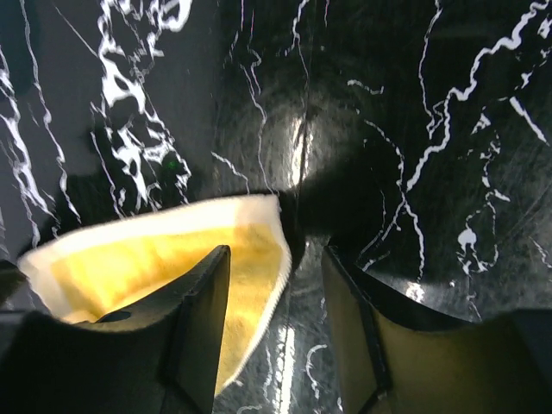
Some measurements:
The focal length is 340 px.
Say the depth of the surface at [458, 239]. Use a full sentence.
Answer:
The photo places the surface at [458, 239] at a depth of 12.7 centimetres.
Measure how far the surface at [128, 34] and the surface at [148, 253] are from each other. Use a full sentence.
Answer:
The surface at [128, 34] and the surface at [148, 253] are 11.3 centimetres apart.
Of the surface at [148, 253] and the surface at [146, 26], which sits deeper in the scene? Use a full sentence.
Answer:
Between the surface at [148, 253] and the surface at [146, 26], the more distant from the lens is the surface at [148, 253].
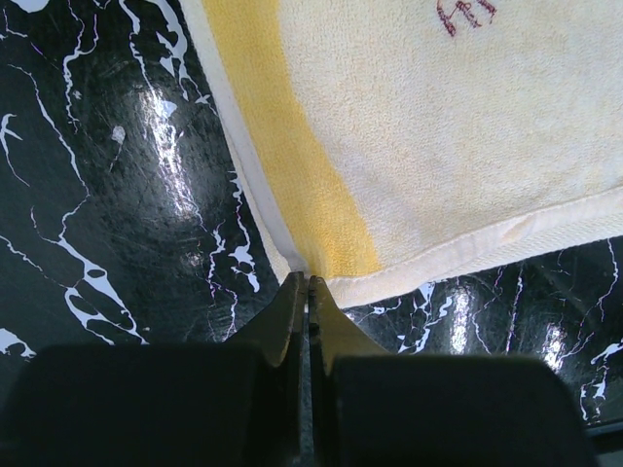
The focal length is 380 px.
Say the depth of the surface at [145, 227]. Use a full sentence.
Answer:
The photo places the surface at [145, 227] at a depth of 16.4 centimetres.
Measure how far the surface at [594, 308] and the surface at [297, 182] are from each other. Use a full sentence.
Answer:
The surface at [594, 308] and the surface at [297, 182] are 20.0 centimetres apart.
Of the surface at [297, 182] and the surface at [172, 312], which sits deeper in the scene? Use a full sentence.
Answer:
Between the surface at [297, 182] and the surface at [172, 312], the more distant from the lens is the surface at [172, 312].
